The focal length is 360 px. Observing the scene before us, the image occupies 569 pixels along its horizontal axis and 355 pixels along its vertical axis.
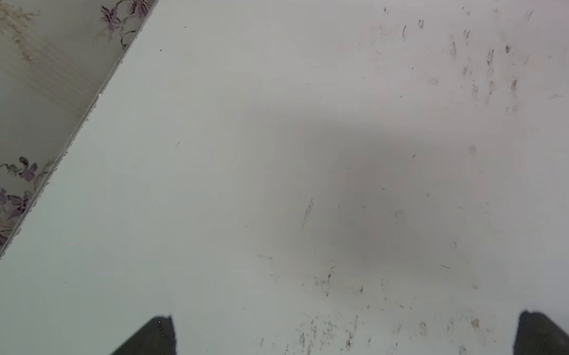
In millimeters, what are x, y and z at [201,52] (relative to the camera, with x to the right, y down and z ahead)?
(-63, -94, 292)

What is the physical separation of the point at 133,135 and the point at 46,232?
0.077 meters

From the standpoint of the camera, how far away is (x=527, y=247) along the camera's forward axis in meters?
0.186

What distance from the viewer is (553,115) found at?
20.0 cm

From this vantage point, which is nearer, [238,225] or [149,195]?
[238,225]

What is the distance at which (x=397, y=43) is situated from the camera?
246 millimetres

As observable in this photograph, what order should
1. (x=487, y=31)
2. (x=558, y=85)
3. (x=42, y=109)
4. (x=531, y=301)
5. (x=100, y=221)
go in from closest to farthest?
(x=531, y=301), (x=558, y=85), (x=487, y=31), (x=100, y=221), (x=42, y=109)

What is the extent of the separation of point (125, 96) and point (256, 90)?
10.4 centimetres

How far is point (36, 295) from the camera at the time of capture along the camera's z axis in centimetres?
26.3

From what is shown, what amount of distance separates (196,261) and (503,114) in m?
0.211

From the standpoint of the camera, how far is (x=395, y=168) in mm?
220

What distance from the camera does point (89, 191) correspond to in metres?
0.277

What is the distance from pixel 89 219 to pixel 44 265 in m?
0.035

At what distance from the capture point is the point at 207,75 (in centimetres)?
28.3

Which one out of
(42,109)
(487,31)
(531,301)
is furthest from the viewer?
(42,109)

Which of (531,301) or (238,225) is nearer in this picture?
(531,301)

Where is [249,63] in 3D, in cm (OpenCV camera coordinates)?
(-2.5, -8.2, 27.6)

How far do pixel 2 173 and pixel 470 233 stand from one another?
0.350 metres

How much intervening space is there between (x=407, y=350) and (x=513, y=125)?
14.0 centimetres

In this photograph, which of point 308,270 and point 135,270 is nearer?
point 308,270

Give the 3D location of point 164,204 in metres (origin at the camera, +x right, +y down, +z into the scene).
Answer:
(-0.075, 0.015, 0.258)

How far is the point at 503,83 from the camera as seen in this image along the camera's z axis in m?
0.215

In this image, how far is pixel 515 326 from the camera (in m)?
0.178
